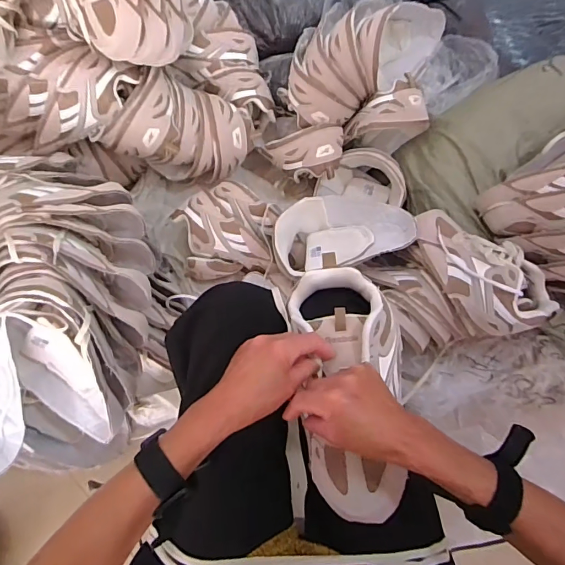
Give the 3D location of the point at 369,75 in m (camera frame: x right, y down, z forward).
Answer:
(0.161, -0.384, 0.791)

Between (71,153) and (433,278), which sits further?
(71,153)

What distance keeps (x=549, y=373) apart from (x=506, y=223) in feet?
0.878

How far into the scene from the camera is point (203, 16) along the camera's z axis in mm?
831

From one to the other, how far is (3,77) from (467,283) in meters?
0.811

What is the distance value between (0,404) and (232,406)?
16.34 inches

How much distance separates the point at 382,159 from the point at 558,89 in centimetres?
34.6

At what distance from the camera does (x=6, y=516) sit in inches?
30.68

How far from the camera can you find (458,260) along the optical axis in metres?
0.653

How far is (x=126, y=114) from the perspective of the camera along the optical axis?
0.732m

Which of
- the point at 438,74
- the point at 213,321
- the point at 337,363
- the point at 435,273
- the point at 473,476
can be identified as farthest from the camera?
the point at 438,74

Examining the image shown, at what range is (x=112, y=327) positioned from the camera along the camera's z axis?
629 millimetres

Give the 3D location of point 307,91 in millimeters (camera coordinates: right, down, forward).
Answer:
(46, -359, 799)

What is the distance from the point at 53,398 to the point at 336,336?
46.5 cm

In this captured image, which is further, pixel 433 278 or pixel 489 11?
pixel 489 11

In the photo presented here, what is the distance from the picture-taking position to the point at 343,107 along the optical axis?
826 mm

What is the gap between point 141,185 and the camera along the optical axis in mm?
894

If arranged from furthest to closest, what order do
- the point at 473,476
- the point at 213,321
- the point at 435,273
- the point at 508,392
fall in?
the point at 508,392, the point at 435,273, the point at 213,321, the point at 473,476

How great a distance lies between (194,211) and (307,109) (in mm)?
292

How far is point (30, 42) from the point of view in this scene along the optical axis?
2.248 feet

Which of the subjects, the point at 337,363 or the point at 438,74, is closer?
the point at 337,363

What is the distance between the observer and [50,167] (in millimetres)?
706

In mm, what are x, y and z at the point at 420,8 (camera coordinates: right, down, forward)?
(265, -524, 815)
